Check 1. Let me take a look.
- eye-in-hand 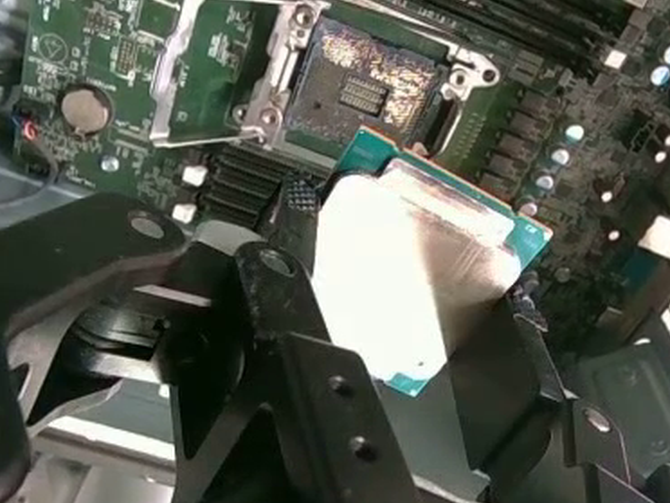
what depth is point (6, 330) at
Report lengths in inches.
3.0 inches.
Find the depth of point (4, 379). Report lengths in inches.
2.7 inches.
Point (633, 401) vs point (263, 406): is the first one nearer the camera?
No.
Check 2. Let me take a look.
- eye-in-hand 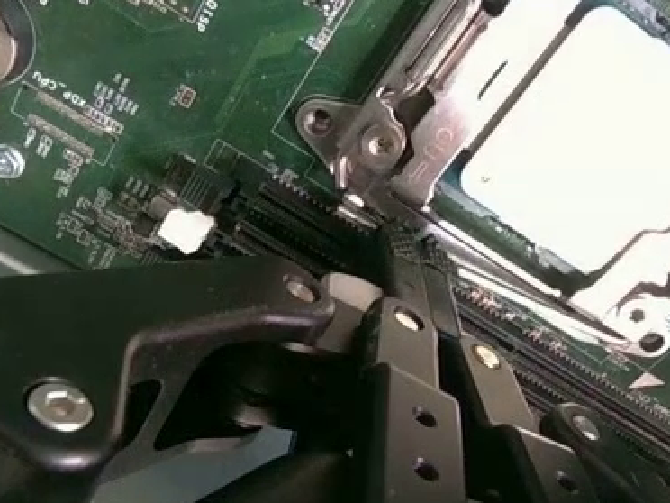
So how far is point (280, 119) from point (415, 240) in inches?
1.5 inches.
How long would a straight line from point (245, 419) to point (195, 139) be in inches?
2.7 inches.
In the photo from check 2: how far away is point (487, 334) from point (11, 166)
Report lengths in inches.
4.5 inches.
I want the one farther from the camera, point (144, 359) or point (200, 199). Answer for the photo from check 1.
Point (200, 199).
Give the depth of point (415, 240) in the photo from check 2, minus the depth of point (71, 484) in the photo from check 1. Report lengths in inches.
-10.8 inches.
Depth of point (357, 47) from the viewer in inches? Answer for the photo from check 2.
5.6 inches.
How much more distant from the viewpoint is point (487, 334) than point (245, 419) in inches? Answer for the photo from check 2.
2.4 inches.
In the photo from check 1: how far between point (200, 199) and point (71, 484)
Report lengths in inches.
8.3 inches.
